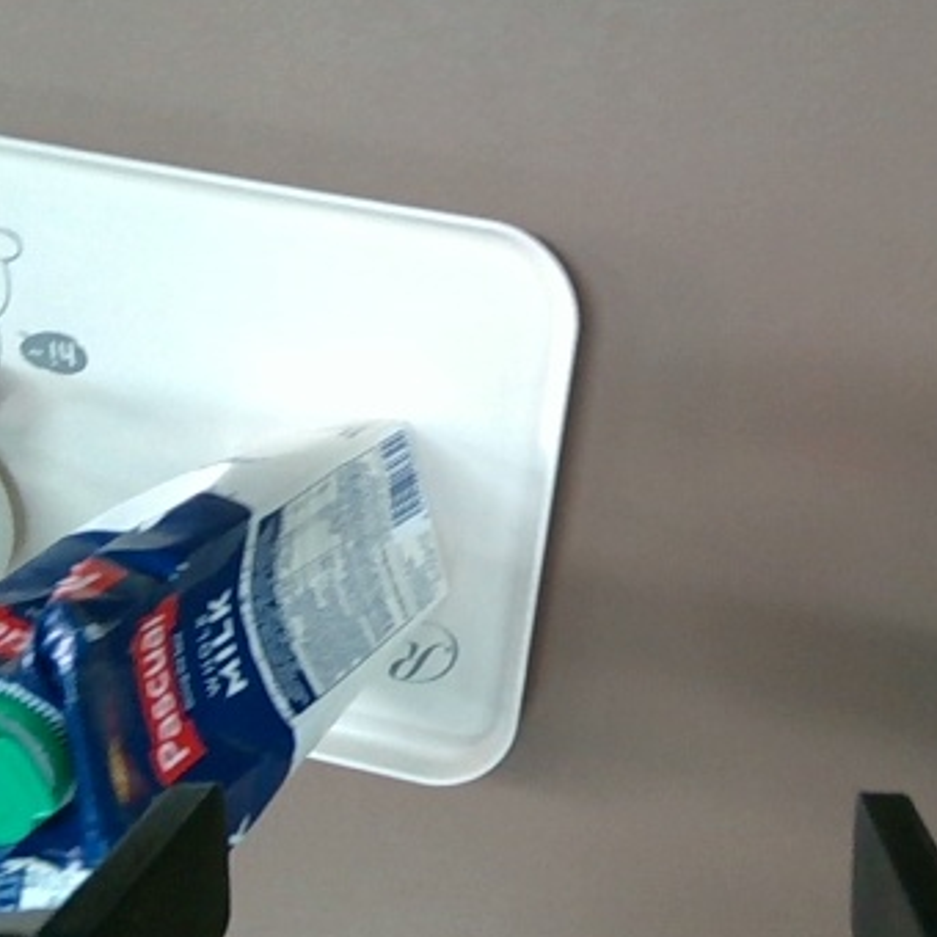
Is advancing the gripper 13 centimeters enough to take its fingertips past the tray @ (133, 318)?
(1) No
(2) Yes
(1)
Left or right: in which direction does the tray @ (133, 318) need to move to be horizontally centred, with the camera kept still?
(1) left
(2) right
(2)
